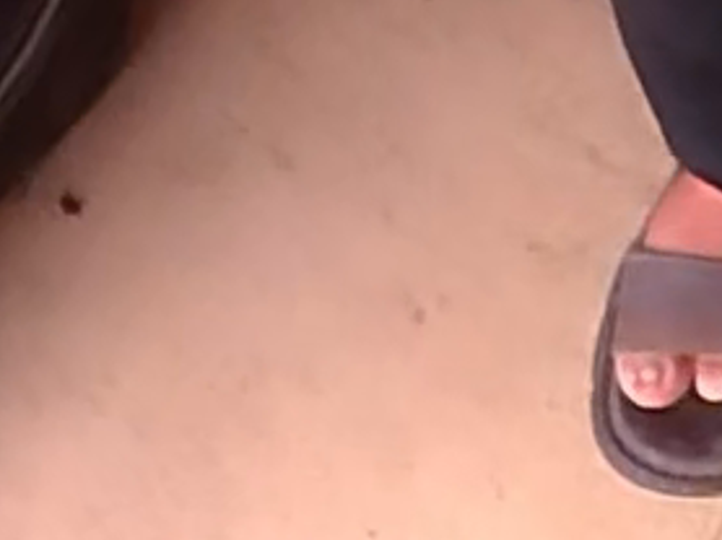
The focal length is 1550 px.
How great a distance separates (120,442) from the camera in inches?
28.04

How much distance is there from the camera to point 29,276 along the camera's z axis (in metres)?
0.752

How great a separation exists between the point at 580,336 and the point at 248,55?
0.227 metres

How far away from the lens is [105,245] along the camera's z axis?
2.466 feet

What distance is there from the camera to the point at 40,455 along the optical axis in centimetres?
71.3

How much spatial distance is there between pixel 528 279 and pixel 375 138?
108mm

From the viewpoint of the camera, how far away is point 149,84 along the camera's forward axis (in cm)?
79.1

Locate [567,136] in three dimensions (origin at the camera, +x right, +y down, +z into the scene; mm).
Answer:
(98, -63, 731)

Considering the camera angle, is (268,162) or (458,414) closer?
(458,414)

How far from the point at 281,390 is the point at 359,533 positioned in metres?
0.078

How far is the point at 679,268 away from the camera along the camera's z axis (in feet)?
2.160

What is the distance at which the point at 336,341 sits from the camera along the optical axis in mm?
720

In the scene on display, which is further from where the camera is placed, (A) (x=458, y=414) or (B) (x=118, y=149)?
(B) (x=118, y=149)

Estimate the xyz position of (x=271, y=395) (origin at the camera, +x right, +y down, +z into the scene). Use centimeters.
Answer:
(-4.1, 5.8, 71.2)

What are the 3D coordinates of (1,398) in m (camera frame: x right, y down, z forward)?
(-0.165, 0.059, 0.727)

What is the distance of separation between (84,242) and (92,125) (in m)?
0.063

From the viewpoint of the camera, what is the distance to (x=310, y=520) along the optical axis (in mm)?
684

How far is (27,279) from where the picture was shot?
2.463 ft

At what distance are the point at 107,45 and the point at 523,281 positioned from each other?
0.730 feet

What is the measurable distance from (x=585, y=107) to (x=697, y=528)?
0.208 meters
